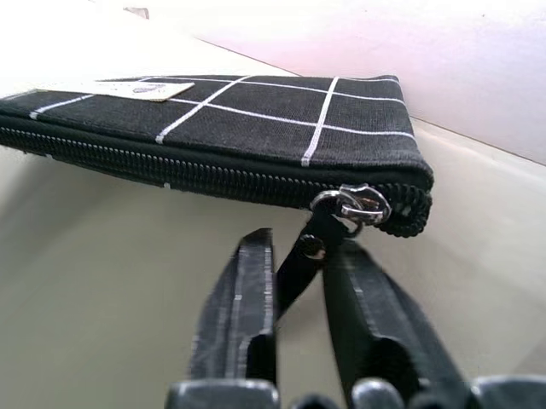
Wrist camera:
extra camera distance the surface at (340, 137) compared to the surface at (366, 164): 21 mm
the black strap located at (300, 256) camera depth: 86 mm
more remote of the surface at (288, 118) and the surface at (223, 314): the surface at (288, 118)
